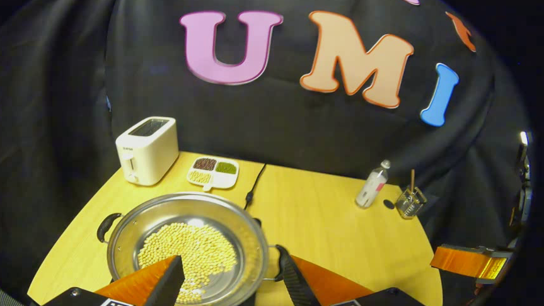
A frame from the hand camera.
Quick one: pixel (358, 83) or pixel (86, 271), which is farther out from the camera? pixel (358, 83)
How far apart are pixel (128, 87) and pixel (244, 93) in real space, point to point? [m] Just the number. 0.445
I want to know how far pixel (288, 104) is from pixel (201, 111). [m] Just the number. 0.285
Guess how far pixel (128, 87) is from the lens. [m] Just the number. 0.577
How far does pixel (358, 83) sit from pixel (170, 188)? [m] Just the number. 0.663
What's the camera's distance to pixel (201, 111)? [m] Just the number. 0.634
